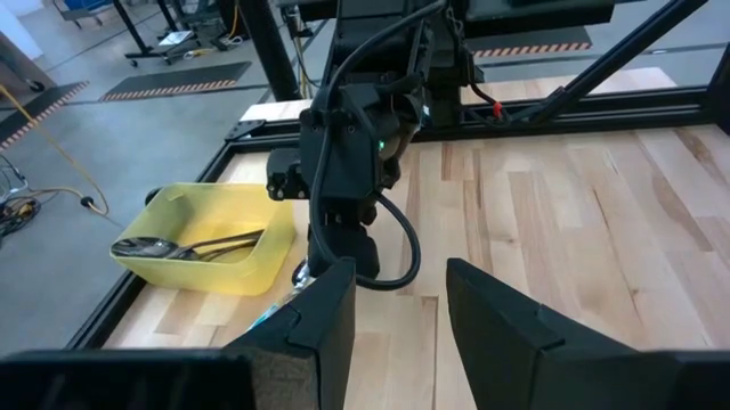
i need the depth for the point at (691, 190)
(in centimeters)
42 centimeters
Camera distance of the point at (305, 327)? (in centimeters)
6 centimeters
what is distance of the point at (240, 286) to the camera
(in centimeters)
41 centimeters
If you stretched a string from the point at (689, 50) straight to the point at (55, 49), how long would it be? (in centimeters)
635 centimeters
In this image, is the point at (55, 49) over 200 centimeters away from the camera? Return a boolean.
True
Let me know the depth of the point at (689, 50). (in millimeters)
2293 millimeters
